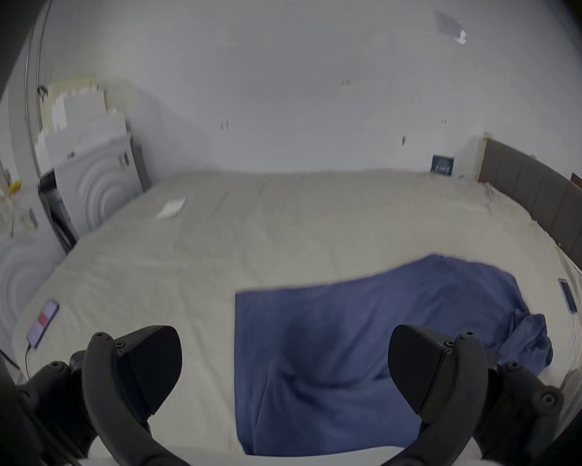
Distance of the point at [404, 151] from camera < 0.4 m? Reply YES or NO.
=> NO
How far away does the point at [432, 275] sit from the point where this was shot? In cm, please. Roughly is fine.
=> Approximately 37 cm.
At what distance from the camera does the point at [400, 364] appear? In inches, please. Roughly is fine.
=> 3 in or so.
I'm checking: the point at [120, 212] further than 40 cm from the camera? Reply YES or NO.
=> YES
